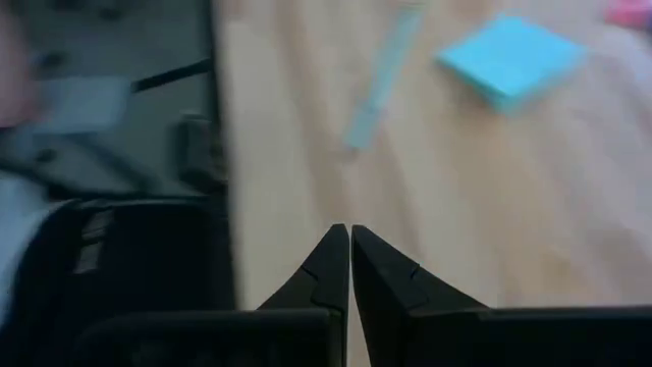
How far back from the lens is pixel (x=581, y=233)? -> 22.3cm.
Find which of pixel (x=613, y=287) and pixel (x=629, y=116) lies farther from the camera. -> Pixel (x=629, y=116).
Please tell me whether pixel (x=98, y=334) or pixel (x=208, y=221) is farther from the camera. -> Pixel (x=208, y=221).
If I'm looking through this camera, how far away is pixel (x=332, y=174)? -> 27.7cm.
